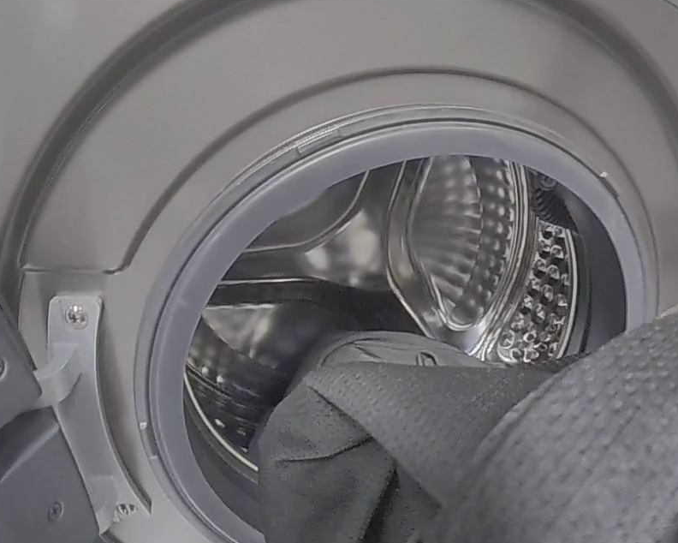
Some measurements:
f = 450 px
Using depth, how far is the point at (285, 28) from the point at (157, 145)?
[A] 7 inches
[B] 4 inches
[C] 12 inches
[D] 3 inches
D
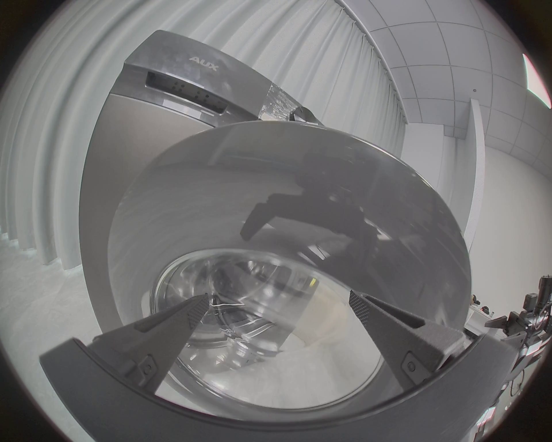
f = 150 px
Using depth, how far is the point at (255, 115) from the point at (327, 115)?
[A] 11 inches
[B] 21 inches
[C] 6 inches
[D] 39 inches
D
